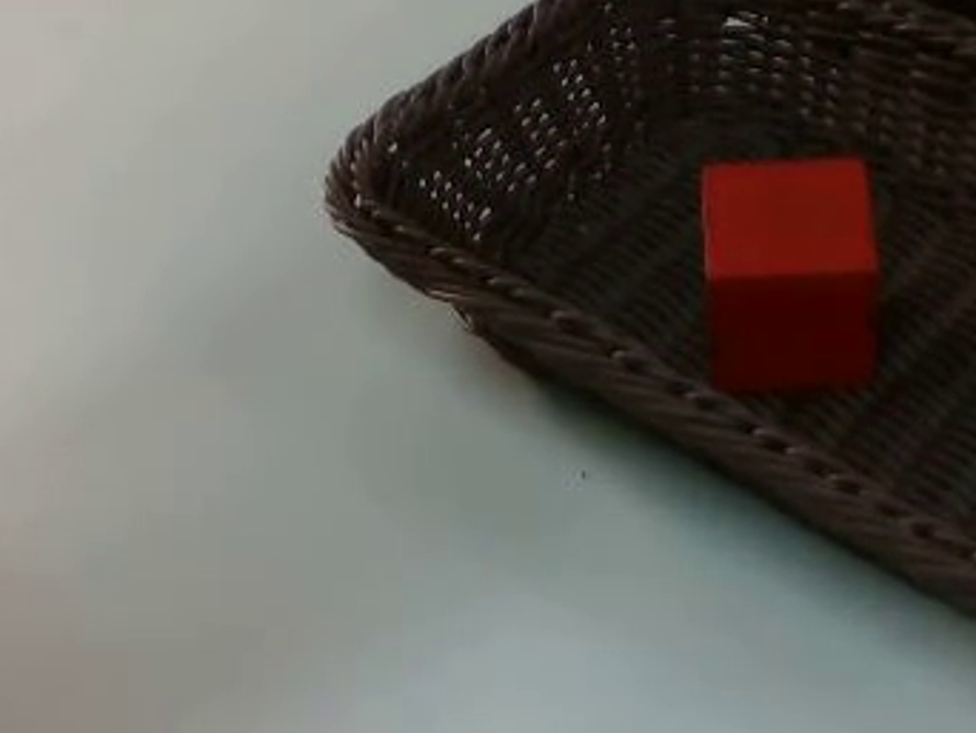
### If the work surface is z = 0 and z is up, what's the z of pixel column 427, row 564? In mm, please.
0

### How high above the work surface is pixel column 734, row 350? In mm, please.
32

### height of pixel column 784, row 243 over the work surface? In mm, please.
62

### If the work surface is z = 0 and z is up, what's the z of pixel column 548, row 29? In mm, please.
61

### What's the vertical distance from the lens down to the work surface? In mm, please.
388

